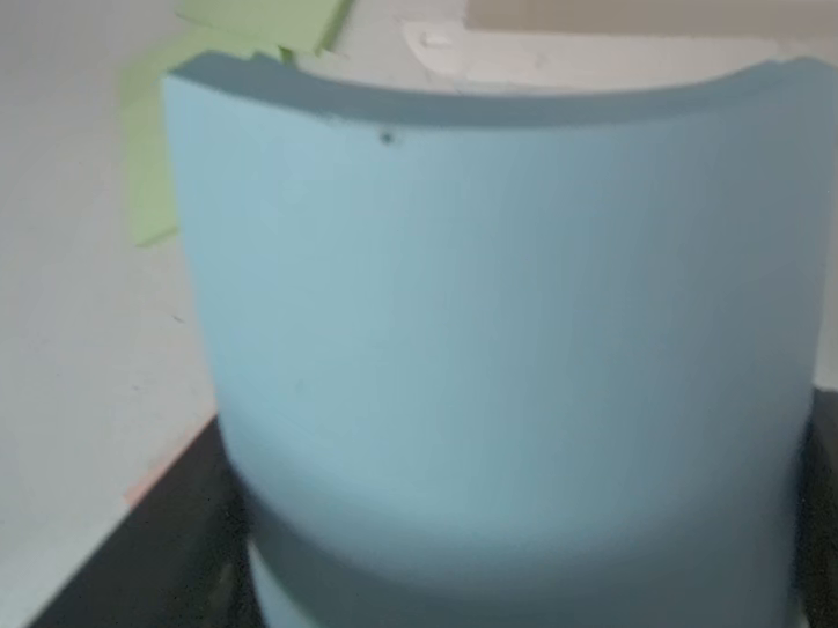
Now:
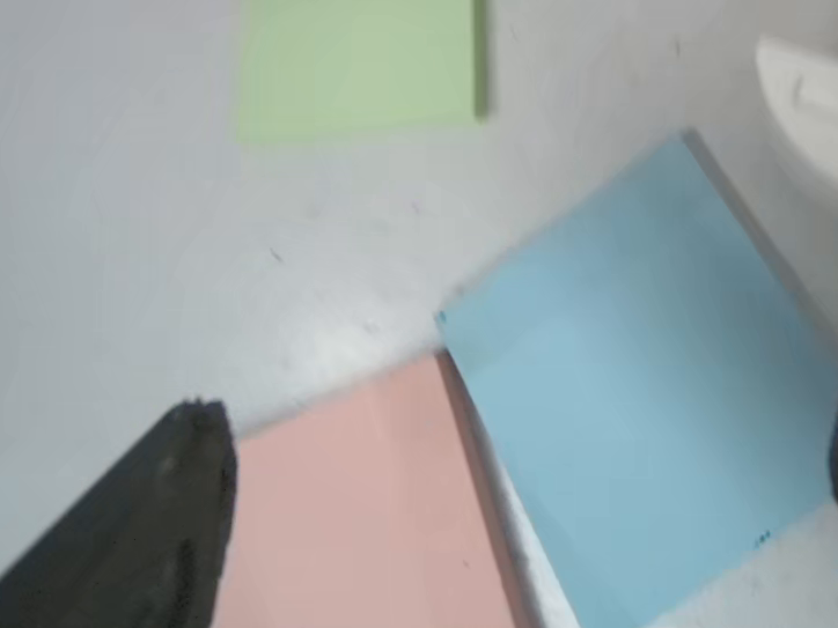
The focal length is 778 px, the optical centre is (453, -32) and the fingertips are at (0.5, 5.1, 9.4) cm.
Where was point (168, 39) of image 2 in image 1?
[62, 193]
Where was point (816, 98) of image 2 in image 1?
[434, 40]
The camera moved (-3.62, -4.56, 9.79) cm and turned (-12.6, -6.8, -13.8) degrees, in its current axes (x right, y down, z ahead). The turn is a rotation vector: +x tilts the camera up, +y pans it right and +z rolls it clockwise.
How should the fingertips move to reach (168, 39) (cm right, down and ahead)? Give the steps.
Match in image 1: (62, 193)
Lens distortion: small, but non-square pixels can throw off triangulation
Depth by eye ~ 25.9 cm
Right of the camera ~ -9.5 cm
Down from the camera ~ 2.2 cm
Offset = (right, down, depth) - fingertips = (-9.5, 2.2, 25.9) - (0.5, 5.1, 9.4) = (-10.0, -2.9, 16.5) cm
Is that point where the fingertips would close? no
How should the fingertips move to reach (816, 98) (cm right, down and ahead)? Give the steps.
Match in image 1: (434, 40)
Lens distortion: small
Corrected for the turn = (434, 40) rotated by (12.6, 6.8, 13.8) degrees = (530, -126)
Disparity in x = 530 - 816 = -286 px
Pixels from centre = 530 - 453 = 77 px
Depth = (focal length * move right - pixels from centre * move ahead) / disparity = (778 * (-3.62) - 77 * 9.79) / (-286) = (-2816.36 - 753.83) / (-286) = -3570.19 / (-286) = 12.5 cm
Right of the camera ~ 5.8 cm
Down from the camera ~ 1.9 cm
Offset = (right, down, depth) - fingertips = (5.8, 1.9, 12.5) - (0.5, 5.1, 9.4) = (5.3, -3.2, 3.1) cm
Is that point where the fingertips would close? no
